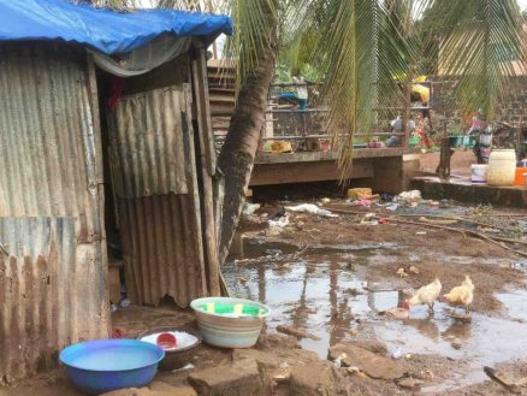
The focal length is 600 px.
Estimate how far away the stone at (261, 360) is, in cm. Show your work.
Endpoints: (232, 350), (279, 366)
Physical size ≈ 37.2 cm
Size in pixels = sqrt((279 - 232)^2 + (366 - 350)^2) = 50 px
Distance from the camera = focal length * physical size / size in pixels = 600 * 37.2 / 50 = 446.4 cm
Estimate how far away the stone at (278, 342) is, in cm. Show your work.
Endpoints: (255, 346), (300, 346)
Physical size ≈ 38.4 cm
Size in pixels = 300 - 255 = 45 px
Distance from the camera = focal length * physical size / size in pixels = 600 * 38.4 / 45 = 512.0 cm
